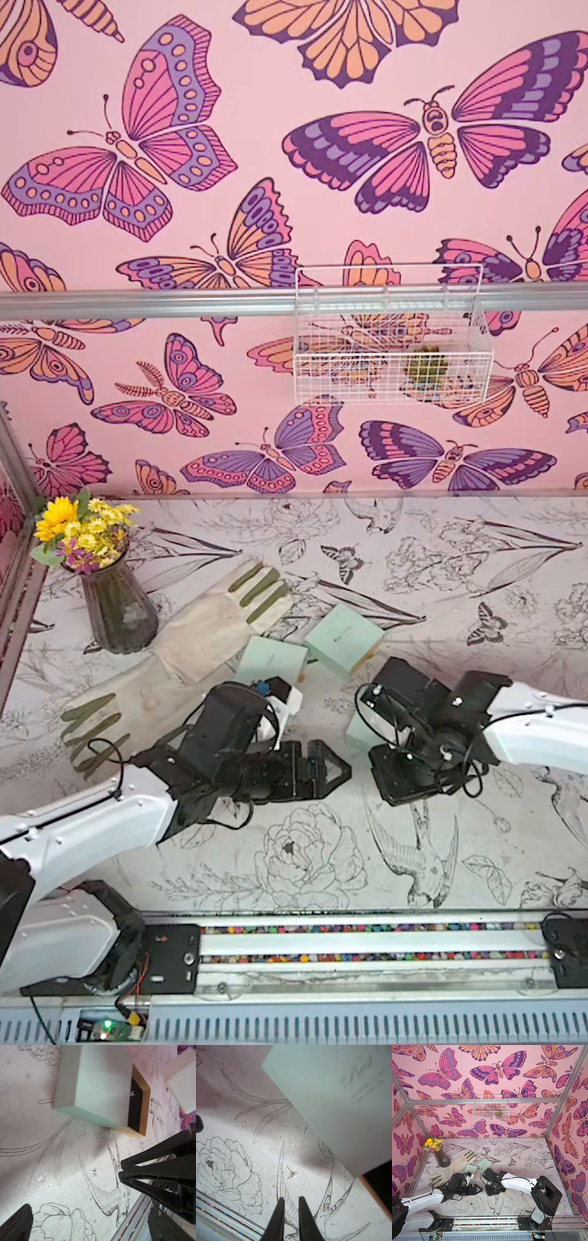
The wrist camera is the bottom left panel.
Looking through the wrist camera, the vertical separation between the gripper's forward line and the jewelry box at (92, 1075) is 7.9 centimeters up.
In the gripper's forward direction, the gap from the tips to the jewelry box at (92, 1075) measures 8.0 centimeters.
